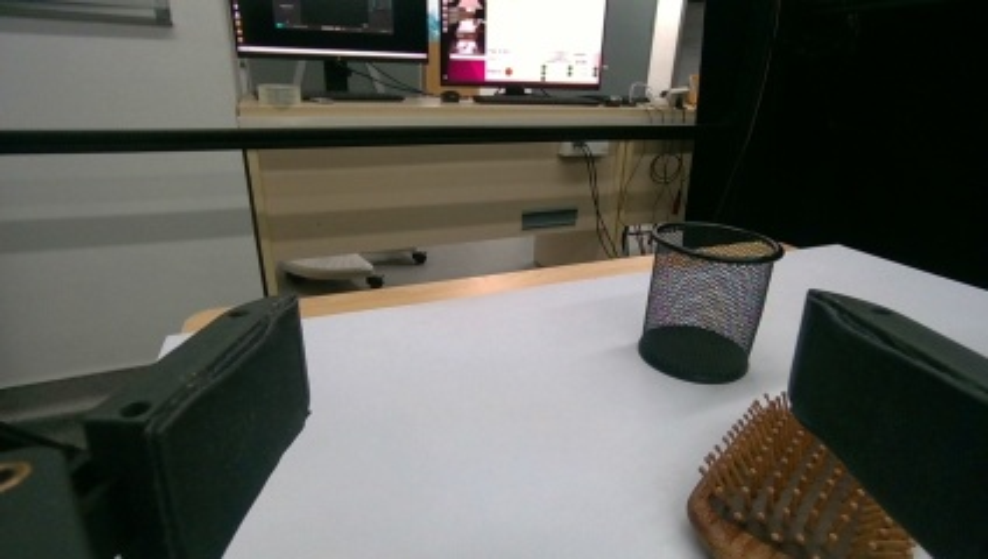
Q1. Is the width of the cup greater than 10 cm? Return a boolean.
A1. False

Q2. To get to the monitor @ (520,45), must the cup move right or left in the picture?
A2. Left.

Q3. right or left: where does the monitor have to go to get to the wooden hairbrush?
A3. Right.

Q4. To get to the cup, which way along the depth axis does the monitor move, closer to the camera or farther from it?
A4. Closer.

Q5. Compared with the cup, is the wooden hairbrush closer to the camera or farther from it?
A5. Closer.

